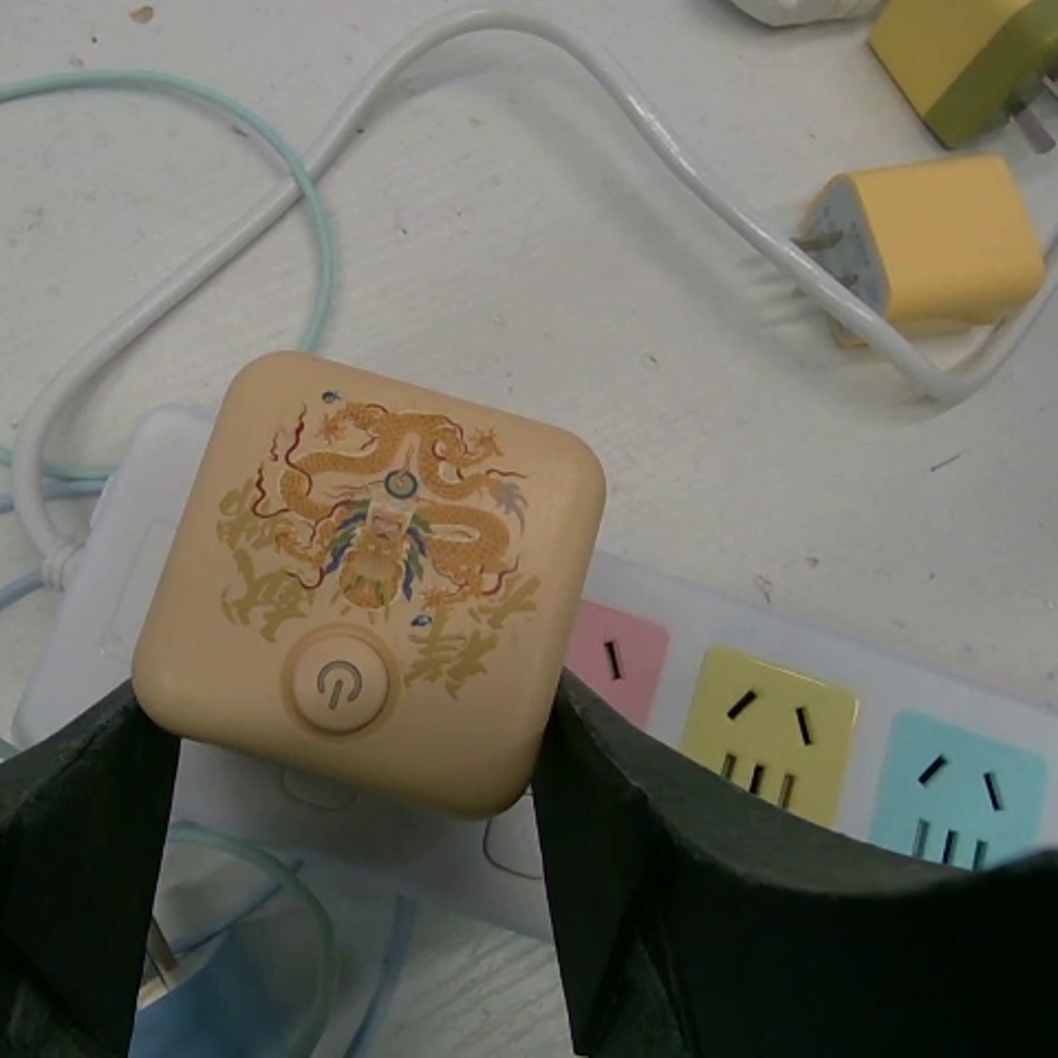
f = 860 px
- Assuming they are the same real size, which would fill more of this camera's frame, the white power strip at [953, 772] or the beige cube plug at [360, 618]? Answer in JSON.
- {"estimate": "the beige cube plug"}
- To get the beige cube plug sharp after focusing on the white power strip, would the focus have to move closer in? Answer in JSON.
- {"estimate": "yes"}
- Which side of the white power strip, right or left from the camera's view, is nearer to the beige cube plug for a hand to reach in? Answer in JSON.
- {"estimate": "left"}
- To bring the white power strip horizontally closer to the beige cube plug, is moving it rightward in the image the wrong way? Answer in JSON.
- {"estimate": "yes"}
